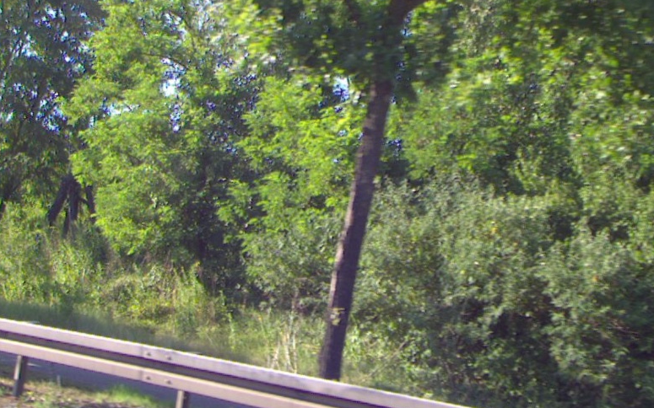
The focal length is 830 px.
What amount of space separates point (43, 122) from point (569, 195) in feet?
66.7

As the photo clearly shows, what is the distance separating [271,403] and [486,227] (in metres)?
6.19

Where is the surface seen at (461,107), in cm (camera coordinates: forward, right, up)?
(597, 92, 63)

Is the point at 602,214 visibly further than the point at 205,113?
No

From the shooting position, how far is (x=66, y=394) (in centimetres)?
870

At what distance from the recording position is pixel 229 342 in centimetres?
1553

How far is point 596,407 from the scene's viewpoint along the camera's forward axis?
11115 mm

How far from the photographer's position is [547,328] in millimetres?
10275

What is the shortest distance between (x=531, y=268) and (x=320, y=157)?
4.53 m

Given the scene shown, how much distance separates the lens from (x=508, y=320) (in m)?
12.0

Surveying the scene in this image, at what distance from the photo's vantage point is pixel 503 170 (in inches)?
622

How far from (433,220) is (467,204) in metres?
0.55

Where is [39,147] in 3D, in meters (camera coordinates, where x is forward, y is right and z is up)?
(32.76, -11.49, 2.15)

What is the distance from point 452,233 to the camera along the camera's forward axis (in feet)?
42.9

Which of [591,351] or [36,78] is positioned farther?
[36,78]

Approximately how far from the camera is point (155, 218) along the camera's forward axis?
18.8 metres

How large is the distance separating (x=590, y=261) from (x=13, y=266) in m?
14.2

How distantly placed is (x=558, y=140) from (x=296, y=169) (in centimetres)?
489

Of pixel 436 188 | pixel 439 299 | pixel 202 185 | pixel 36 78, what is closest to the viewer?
pixel 439 299

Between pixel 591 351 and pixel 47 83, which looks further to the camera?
pixel 47 83

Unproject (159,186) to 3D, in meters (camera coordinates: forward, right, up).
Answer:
(18.80, -3.82, 0.37)

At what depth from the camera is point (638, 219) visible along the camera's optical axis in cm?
1155

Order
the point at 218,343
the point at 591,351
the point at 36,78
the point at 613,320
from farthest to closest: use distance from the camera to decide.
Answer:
1. the point at 36,78
2. the point at 218,343
3. the point at 613,320
4. the point at 591,351
